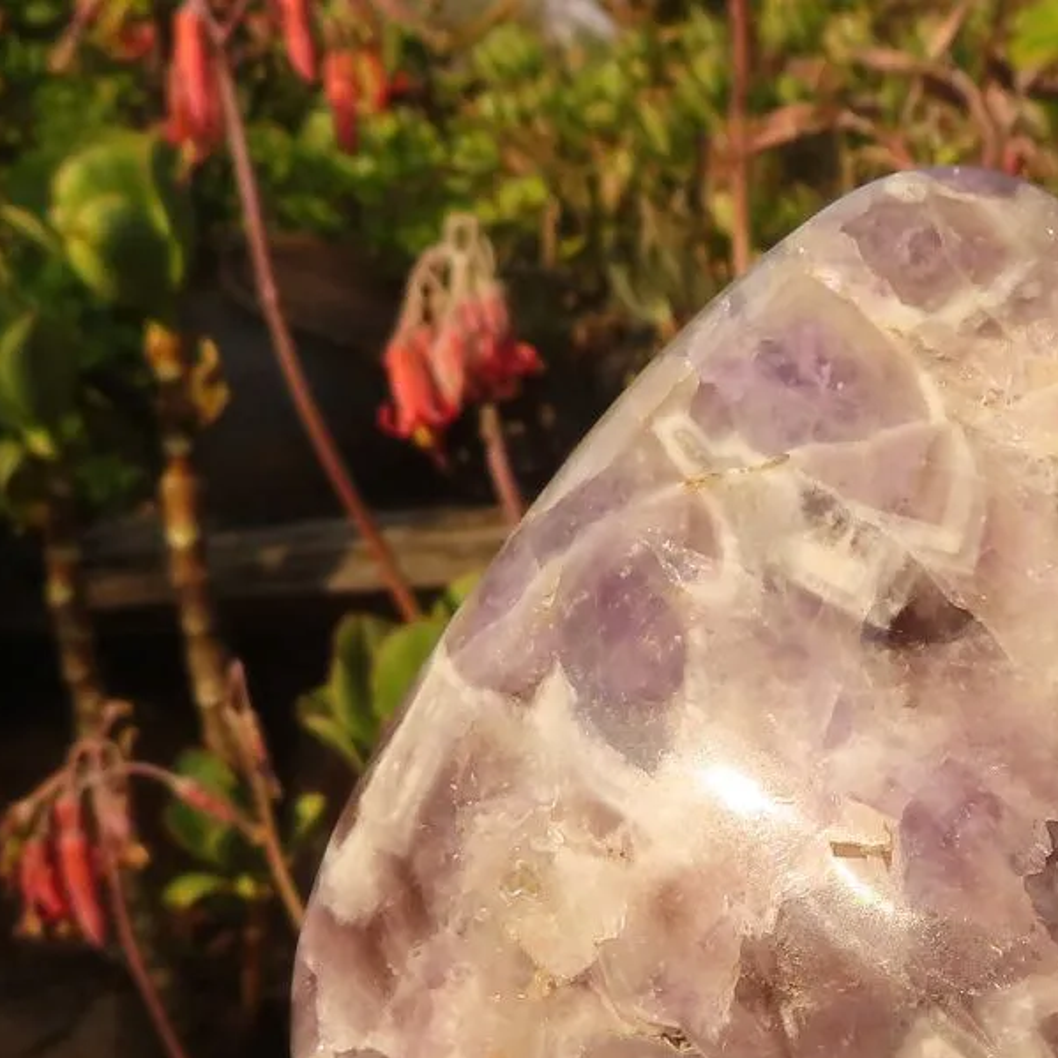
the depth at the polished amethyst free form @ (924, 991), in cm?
That's 30.1 cm.
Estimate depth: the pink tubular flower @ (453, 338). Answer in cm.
Maybe 50.2 cm.
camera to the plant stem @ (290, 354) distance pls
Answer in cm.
The plant stem @ (290, 354) sits about 51.1 cm away.
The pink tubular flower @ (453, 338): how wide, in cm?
Close to 2.3 cm.
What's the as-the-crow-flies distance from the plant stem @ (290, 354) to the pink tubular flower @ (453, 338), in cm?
It's about 2.9 cm.
